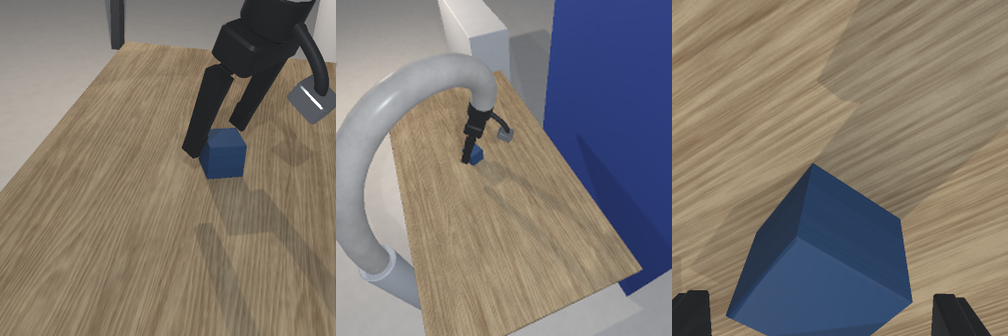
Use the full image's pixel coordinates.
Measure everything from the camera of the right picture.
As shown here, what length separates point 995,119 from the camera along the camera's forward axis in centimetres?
13.5

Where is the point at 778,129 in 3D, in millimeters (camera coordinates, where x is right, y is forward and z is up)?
(-24, 142, 15)

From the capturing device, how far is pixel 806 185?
13.5 centimetres

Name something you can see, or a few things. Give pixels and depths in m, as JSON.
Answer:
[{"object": "cube", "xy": [823, 264], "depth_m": 0.113}]

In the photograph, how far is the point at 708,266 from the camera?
0.181 metres

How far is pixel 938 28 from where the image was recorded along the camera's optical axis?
0.120m

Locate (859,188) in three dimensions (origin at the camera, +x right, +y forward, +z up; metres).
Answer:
(0.008, 0.154, -0.009)

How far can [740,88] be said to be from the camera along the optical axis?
134mm

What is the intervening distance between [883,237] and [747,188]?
0.061m

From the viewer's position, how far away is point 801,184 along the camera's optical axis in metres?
0.144

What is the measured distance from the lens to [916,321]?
0.639ft

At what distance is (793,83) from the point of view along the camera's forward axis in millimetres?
132
